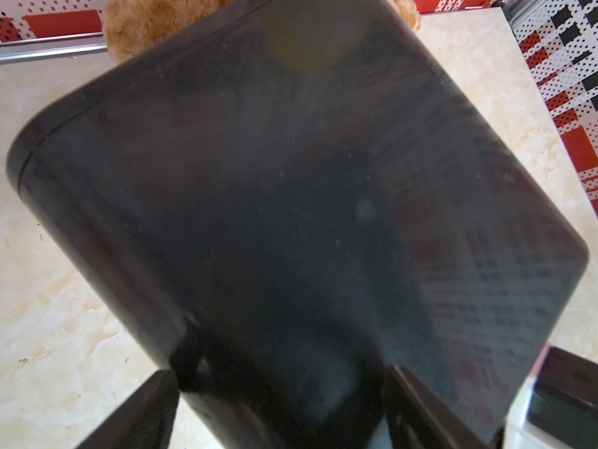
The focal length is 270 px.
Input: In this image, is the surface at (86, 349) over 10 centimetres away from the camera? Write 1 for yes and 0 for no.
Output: 1
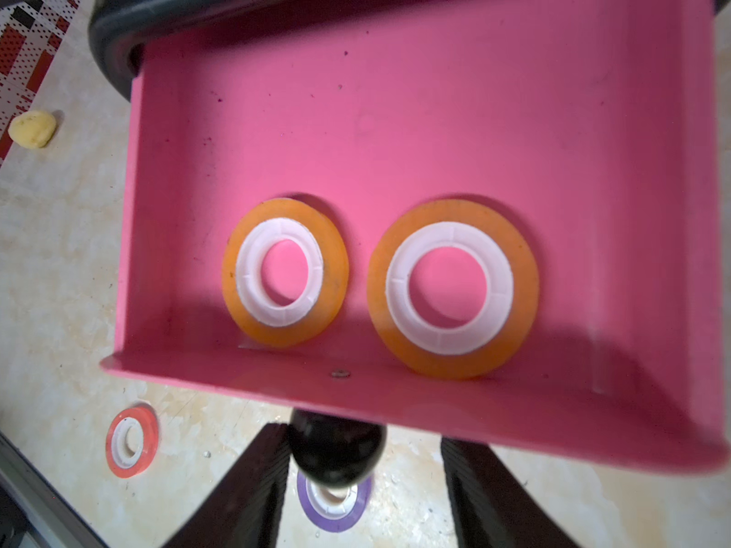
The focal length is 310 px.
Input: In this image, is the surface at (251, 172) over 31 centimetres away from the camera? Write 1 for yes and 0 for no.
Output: 0
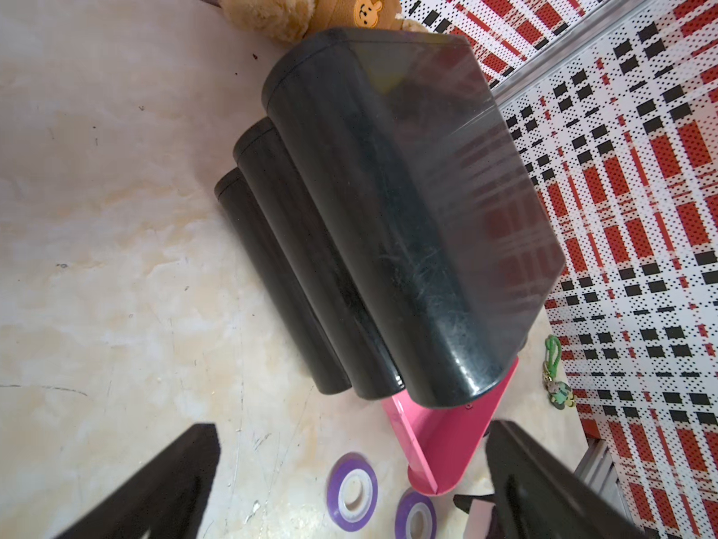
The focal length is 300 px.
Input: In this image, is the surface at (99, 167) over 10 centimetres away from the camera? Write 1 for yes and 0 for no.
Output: 1
